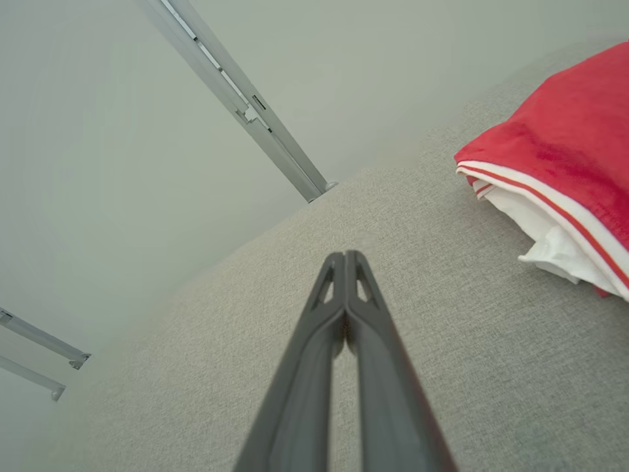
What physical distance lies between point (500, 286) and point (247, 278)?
310 mm

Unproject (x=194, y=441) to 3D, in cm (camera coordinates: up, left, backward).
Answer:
(-18.1, 10.6, -28.9)

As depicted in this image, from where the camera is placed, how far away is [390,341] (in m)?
0.070

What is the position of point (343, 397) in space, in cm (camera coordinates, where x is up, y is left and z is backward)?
(-11.4, -2.0, -22.8)

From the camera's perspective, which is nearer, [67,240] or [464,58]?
[464,58]

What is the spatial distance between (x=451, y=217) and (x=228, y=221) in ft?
2.210

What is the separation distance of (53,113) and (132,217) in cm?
27.7

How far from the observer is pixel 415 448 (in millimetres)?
51

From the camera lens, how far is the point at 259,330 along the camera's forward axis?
0.335 metres

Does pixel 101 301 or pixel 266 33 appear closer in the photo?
pixel 266 33

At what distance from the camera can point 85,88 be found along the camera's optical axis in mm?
673

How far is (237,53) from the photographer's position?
0.650 metres

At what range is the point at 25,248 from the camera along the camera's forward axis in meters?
0.892

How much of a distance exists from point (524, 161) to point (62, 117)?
864 mm

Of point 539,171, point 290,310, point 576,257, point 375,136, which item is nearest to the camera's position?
point 576,257

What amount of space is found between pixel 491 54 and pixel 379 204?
0.532 meters

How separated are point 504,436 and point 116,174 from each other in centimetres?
87.4

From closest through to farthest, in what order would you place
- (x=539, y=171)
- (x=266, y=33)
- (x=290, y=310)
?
1. (x=539, y=171)
2. (x=290, y=310)
3. (x=266, y=33)

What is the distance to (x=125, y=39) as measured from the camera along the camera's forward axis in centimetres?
62.4

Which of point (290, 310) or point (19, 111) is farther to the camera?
point (19, 111)

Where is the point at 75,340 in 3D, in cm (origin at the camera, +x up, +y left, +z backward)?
(-34.6, 79.3, -109.6)

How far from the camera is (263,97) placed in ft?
2.282

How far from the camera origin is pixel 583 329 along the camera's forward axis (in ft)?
0.543
